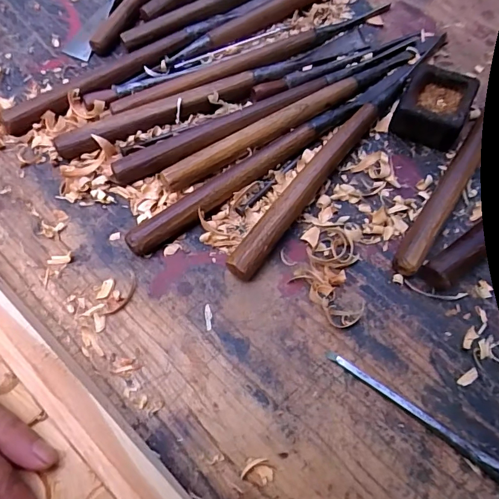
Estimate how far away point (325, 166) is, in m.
0.29
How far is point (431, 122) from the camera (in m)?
0.29
